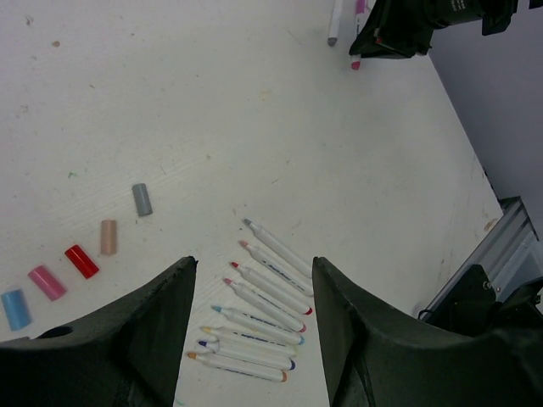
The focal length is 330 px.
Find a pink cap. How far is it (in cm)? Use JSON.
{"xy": [42, 277], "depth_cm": 27.2}
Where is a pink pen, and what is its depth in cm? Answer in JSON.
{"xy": [353, 65], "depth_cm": 47.9}
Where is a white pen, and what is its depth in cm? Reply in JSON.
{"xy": [263, 235], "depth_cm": 37.1}
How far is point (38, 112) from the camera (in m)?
0.29
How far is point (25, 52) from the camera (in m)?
0.29
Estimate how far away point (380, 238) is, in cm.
46.2
